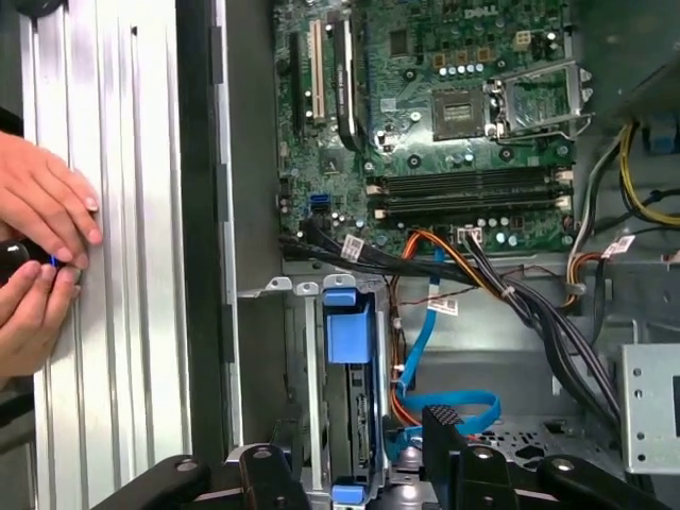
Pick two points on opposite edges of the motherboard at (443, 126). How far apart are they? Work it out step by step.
Real size ≈ 24.5 cm
Edges: (278, 126), (567, 126)
Size in pixels = 567 - 278 = 289 px
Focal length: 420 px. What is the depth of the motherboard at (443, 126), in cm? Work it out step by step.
Distance from the camera = focal length * real size / size in pixels = 420 * 24.5 / 289 = 35.6 cm
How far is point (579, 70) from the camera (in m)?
0.317
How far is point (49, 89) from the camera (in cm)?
45.8
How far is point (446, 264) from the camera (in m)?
0.312
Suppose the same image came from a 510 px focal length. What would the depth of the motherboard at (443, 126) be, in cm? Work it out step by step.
Distance from the camera = focal length * real size / size in pixels = 510 * 24.5 / 289 = 43.2 cm
